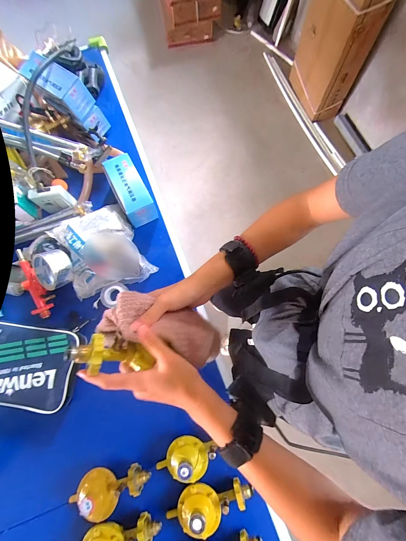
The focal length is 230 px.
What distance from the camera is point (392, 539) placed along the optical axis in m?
0.148

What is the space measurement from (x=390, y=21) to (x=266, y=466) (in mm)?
1815

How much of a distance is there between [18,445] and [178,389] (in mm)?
532

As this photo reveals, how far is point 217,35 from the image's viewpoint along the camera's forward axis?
2019mm

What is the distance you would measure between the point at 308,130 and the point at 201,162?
3.198ft

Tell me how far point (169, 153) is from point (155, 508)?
5.886 ft

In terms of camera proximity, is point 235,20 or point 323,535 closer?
point 323,535

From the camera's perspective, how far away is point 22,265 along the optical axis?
0.561 metres

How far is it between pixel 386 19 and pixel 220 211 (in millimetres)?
1176

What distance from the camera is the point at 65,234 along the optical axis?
0.552 meters

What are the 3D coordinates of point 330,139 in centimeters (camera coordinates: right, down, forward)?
(94.2, -96.7, 167.7)

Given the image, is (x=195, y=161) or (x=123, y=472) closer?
(x=123, y=472)

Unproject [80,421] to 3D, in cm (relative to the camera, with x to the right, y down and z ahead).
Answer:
(-28.2, 34.9, 52.4)

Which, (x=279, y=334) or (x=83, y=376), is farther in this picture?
(x=279, y=334)

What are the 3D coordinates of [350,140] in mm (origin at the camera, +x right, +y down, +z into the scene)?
(1075, -949, 1655)

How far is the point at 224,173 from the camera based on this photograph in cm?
157.9

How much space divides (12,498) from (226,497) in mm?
455

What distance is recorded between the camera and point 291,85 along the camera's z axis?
174.8 centimetres

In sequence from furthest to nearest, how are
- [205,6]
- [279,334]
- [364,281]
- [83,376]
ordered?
[205,6] → [279,334] → [83,376] → [364,281]

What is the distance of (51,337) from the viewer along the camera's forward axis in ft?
1.744

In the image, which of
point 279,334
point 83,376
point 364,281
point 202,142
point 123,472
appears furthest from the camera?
point 202,142

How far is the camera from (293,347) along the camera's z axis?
0.361 metres

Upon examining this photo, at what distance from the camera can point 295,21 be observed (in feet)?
5.756
